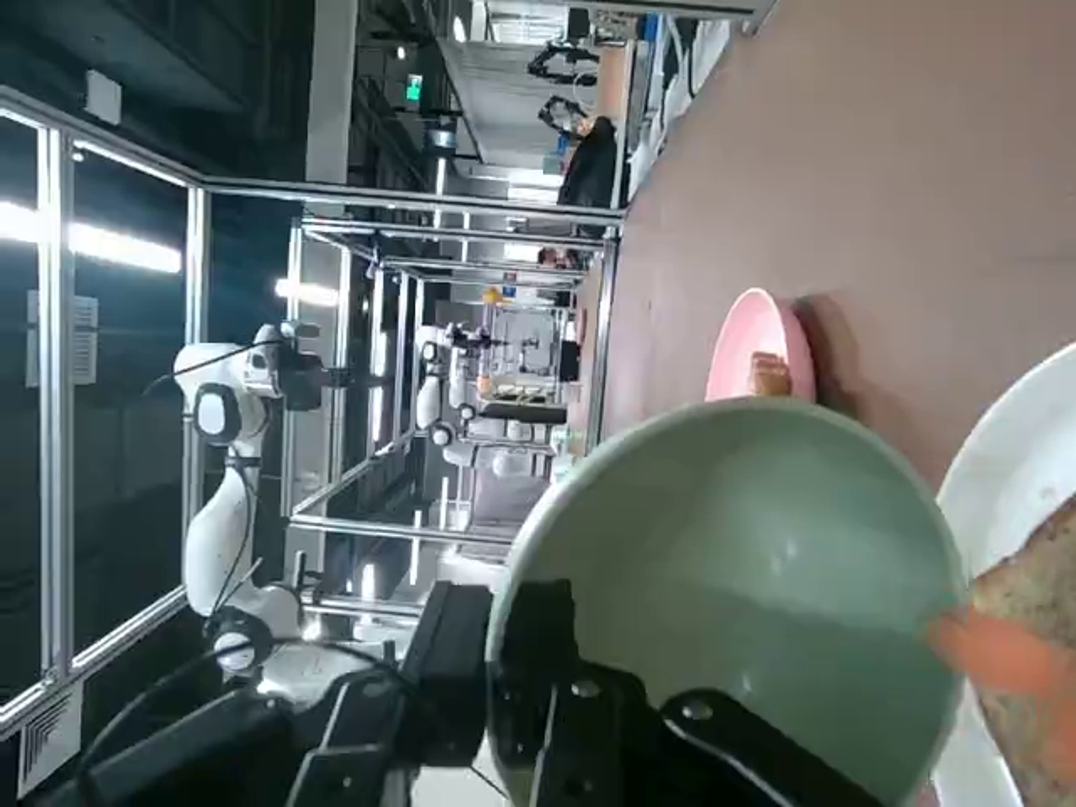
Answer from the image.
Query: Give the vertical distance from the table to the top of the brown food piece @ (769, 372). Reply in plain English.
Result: It reaches 5.0 cm.
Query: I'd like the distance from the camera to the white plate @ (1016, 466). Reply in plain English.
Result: The camera is 20.7 cm from the white plate @ (1016, 466).
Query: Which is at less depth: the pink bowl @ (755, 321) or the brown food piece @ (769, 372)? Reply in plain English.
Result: The brown food piece is closer to the camera.
